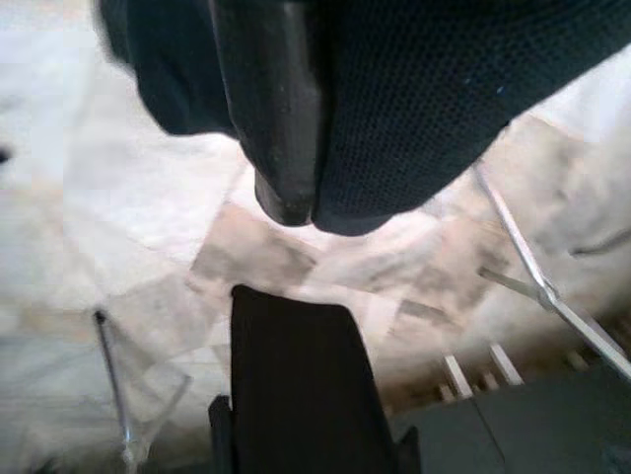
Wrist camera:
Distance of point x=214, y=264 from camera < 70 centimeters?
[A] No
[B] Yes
A
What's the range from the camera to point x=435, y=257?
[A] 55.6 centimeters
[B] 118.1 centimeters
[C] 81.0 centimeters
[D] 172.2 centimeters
B
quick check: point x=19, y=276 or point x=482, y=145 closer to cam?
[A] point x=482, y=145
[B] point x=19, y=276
A
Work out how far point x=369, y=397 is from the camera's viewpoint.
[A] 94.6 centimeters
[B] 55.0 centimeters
A
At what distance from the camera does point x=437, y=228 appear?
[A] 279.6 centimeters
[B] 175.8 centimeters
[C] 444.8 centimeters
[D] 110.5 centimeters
D
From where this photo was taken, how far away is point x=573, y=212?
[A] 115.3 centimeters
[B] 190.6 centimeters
A
